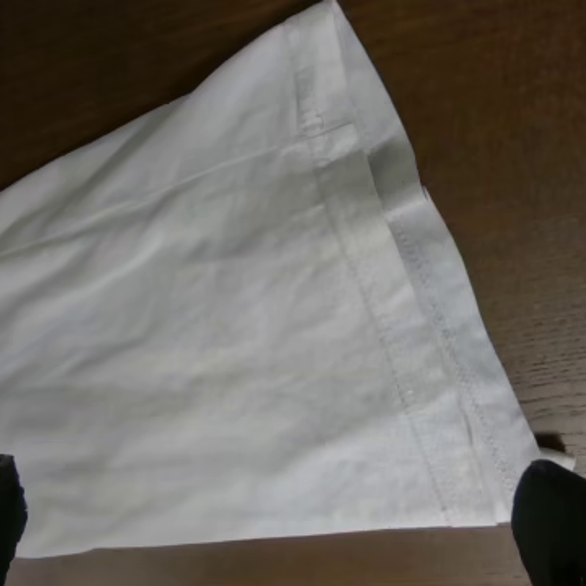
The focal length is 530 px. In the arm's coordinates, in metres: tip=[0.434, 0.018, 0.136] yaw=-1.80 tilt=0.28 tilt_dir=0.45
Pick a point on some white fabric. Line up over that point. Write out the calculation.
White fabric: pixel (181, 326)
Going straight down, the gripper lands at: (326, 304)
Gap right in the picture ≈ -0.067 m
Gap up in the picture ≈ -0.015 m
Picture right, in the arm's axes = (cos(yaw), sin(yaw)) = (cos(-1.80), sin(-1.80)) = (-0.227, -0.974)
Picture up, in the arm's axes = (-sin(yaw), cos(yaw)) = (0.974, -0.227)
Move = gap right · picture right + gap up · picture up = -0.067 · (-0.227, -0.974) + (-0.015) · (0.974, -0.227) = (0.001, 0.069) m
New position = tip + move = (0.434, 0.018) + (0.001, 0.069) = (0.435, 0.087) m
Length of the move = √(0.001² + 0.069²) = 0.069 m
Lined up to begin with (within 0.02 m)? 0.069 ≥ 0.02, so no
